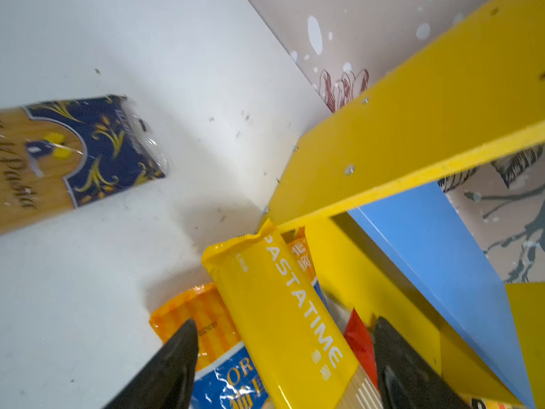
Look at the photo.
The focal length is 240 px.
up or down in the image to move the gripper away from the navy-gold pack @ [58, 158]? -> down
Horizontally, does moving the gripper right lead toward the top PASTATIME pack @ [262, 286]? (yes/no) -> no
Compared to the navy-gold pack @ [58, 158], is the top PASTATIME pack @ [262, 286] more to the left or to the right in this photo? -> right
